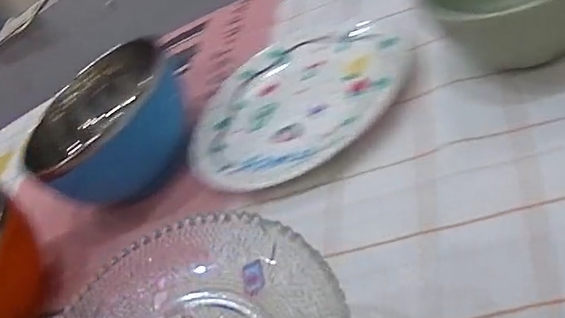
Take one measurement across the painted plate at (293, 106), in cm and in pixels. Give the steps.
Real size ~ 15.3 cm
Opposite edges: (199, 177), (390, 33)
Size in pixels = sqrt((390 - 199)**2 + (177 - 33)**2) = 239 px
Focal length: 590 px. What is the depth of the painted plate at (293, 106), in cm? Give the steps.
Depth = focal length * real size / size in pixels = 590 * 15.3 / 239 = 37.8 cm
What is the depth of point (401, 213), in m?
0.28
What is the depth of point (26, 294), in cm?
35.3
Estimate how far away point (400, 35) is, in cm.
37.5
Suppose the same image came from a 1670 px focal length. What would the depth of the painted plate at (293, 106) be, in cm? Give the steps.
Depth = focal length * real size / size in pixels = 1670 * 15.3 / 239 = 106.9 cm
